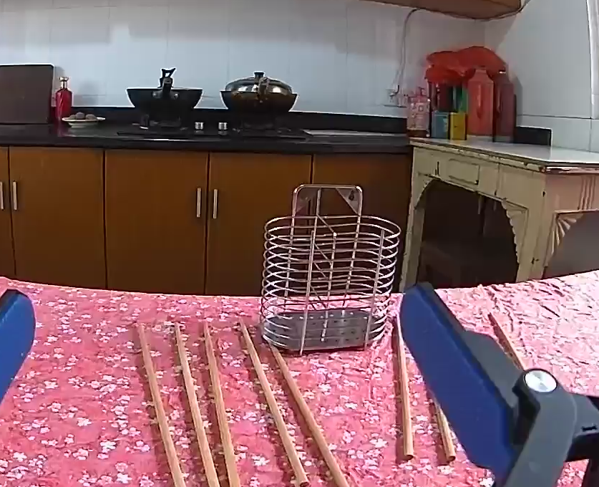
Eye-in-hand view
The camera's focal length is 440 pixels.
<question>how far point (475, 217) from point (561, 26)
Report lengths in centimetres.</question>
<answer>~96.3 centimetres.</answer>
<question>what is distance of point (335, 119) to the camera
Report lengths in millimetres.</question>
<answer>~2098 millimetres.</answer>
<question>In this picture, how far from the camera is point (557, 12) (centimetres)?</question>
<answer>~158.0 centimetres.</answer>
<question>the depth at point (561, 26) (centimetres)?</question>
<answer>~158.0 centimetres.</answer>
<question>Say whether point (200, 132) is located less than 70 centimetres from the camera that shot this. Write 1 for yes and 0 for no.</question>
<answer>0</answer>
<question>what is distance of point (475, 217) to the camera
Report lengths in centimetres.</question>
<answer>~177.1 centimetres.</answer>
